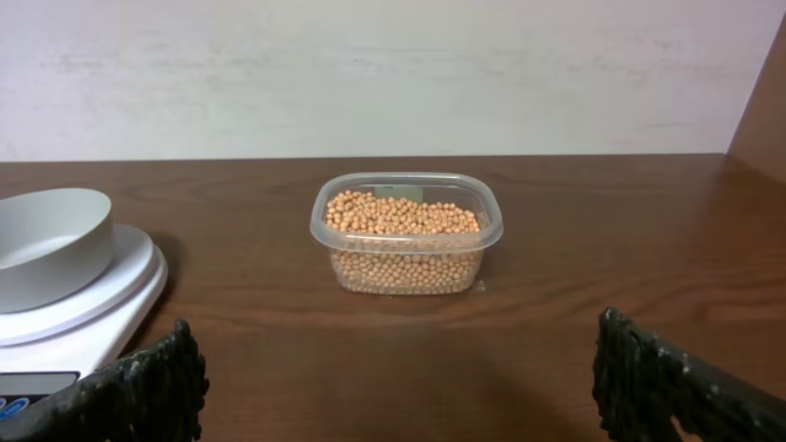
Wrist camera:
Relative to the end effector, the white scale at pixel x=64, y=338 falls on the left.
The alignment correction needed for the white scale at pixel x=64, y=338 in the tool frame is 23.4 cm to the left and 12.5 cm down.
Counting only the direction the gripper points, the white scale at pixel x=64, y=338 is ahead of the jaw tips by 14.9 cm.
